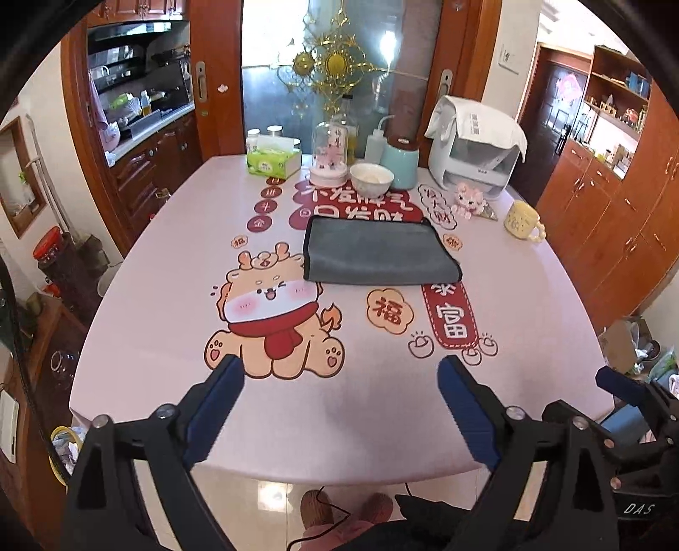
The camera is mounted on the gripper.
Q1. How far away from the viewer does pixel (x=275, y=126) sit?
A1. 0.741 meters

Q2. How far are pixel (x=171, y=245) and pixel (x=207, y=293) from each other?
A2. 0.184 meters

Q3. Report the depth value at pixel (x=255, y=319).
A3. 0.390 meters

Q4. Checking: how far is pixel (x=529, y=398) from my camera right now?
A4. 0.327 meters

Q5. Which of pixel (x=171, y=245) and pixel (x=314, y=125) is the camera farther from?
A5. pixel (x=314, y=125)

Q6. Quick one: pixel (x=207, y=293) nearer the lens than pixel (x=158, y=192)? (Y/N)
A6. Y

